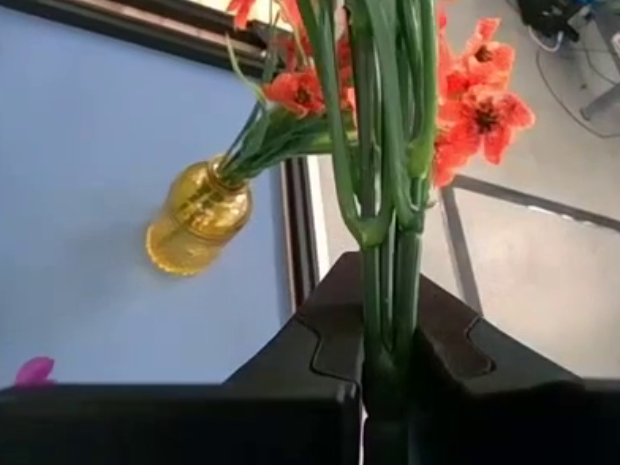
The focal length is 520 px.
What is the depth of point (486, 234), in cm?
203.4
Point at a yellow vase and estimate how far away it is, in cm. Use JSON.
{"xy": [203, 214], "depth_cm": 37.6}
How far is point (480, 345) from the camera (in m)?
0.067
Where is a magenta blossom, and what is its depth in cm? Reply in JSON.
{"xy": [35, 370], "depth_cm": 36.1}
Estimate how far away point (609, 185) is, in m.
2.710
